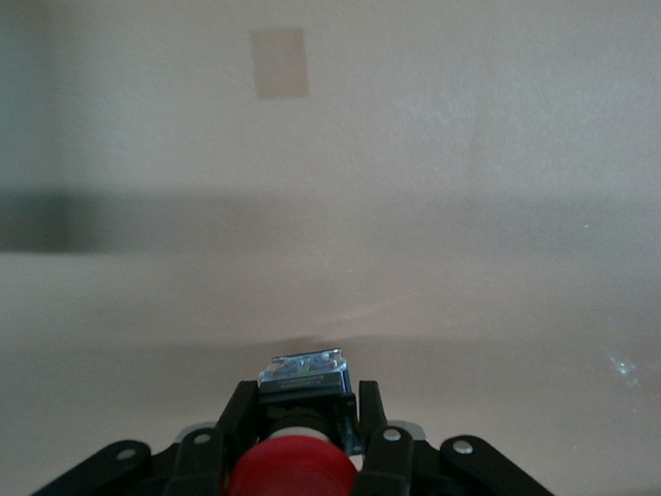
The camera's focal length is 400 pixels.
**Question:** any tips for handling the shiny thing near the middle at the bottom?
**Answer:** hold it gently by its sides so the clear surface doesn't get scratched.

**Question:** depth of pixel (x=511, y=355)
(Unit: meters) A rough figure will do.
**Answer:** 0.22 meters

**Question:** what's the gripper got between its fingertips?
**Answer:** a clear, blocky piece

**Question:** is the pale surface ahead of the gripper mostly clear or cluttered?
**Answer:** mostly clear

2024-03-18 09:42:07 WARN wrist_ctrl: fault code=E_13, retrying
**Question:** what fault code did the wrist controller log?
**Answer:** E_13

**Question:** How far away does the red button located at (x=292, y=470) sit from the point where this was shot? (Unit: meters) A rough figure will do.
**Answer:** 0.10 meters

